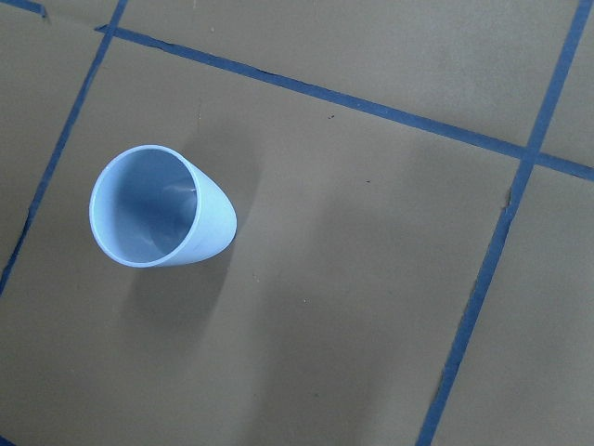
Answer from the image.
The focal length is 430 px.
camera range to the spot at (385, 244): 34 cm.
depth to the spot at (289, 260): 36 cm.
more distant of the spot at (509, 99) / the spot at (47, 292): The spot at (47, 292).
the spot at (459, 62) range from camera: 35 cm.
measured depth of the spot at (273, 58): 38 cm.
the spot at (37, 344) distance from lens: 39 cm.
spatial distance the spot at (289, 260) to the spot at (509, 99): 22 cm.
